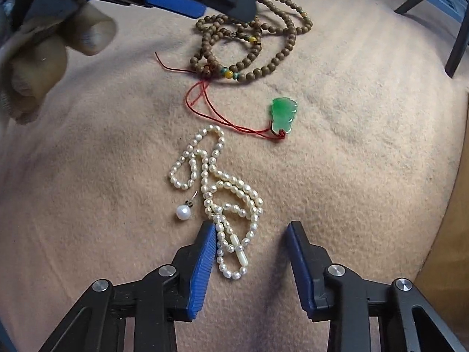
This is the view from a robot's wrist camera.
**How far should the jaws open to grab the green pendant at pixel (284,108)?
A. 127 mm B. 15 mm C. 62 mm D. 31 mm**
B

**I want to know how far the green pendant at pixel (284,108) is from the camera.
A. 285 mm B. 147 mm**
B

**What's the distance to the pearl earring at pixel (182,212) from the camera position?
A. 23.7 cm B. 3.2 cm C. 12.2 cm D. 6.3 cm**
C

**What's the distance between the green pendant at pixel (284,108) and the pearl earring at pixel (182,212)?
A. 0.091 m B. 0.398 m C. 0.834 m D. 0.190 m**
A

